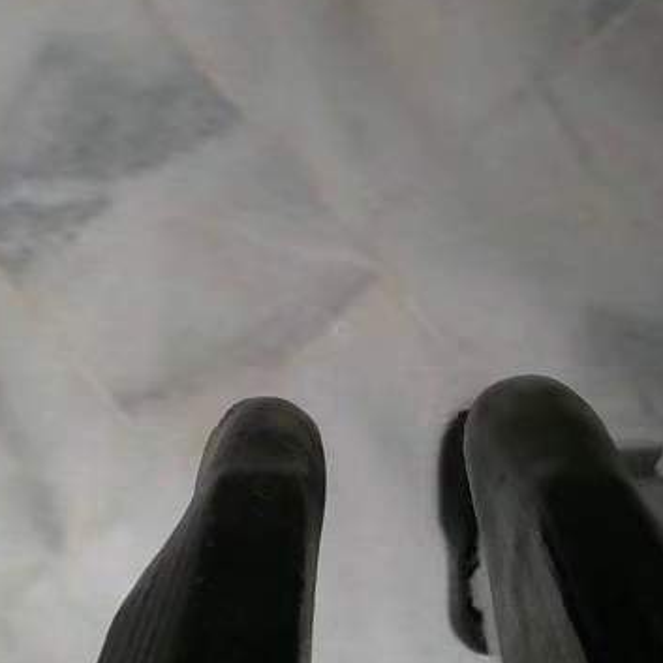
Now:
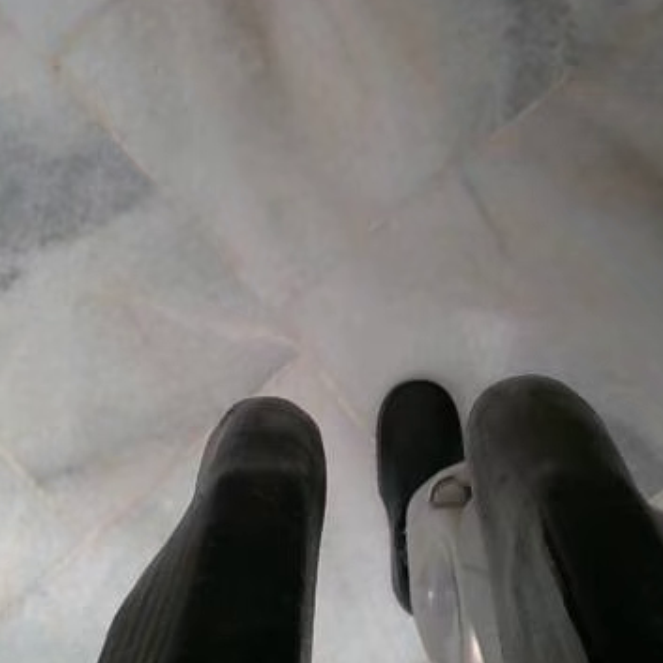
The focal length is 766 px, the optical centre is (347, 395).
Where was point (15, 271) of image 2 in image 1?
[105, 199]
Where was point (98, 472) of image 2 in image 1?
[181, 395]
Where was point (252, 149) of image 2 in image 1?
[335, 73]
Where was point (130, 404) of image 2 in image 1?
[213, 327]
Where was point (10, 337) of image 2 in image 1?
[98, 262]
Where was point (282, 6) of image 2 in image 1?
out of view
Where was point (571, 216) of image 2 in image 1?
[658, 131]
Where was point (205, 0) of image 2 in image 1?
out of view
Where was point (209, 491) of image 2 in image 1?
on the gripper
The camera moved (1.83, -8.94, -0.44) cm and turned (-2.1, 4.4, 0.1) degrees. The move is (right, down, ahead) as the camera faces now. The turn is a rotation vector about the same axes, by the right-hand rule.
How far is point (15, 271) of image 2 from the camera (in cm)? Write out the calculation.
Same point in image 1: (105, 199)
Lens distortion: small
Corrected for the turn = (105, 199) rotated by (2.1, -4.4, -0.1) degrees = (35, 163)
Shift in y = 163 - 271 = -108 px
Pixels from centre = 163 - 395 = -232 px
Depth = (focal length * move down - pixels from centre * move ahead) / shift = (766 * (-8.94) - (-232) * (-0.44)) / (-108) = (-6848.04 - 102.08) / (-108) = -6950.12 / (-108) = 64.4 cm
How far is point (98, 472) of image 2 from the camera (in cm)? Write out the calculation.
Same point in image 1: (181, 395)
Lens distortion: small
Corrected for the turn = (181, 395) rotated by (2.1, -4.4, -0.1) degrees = (118, 367)
Shift in y = 367 - 472 = -105 px
Pixels from centre = 367 - 395 = -28 px
Depth = (focal length * move down - pixels from centre * move ahead) / shift = (766 * (-8.94) - (-28) * (-0.44)) / (-105) = (-6848.04 - 12.32) / (-105) = -6860.36 / (-105) = 65.3 cm
